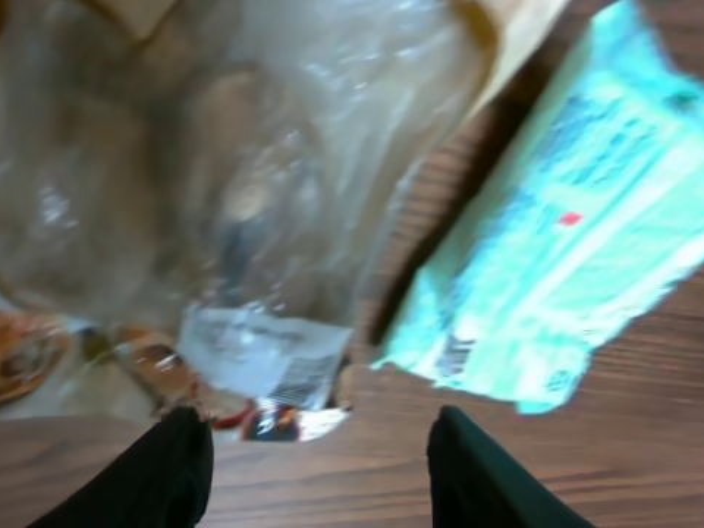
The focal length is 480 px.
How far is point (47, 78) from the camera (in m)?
0.12
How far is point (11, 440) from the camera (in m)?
0.19
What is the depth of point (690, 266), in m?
0.14
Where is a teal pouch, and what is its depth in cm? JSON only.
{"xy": [627, 189], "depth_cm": 12.7}
